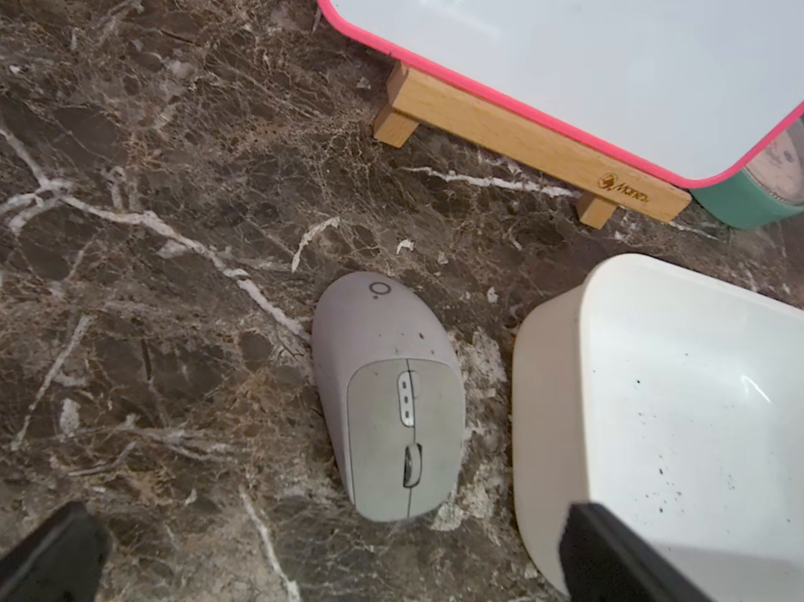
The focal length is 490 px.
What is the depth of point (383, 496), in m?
0.21
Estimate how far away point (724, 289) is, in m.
0.26
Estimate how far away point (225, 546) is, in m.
0.20
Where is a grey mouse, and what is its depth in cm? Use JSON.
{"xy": [389, 383], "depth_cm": 21.1}
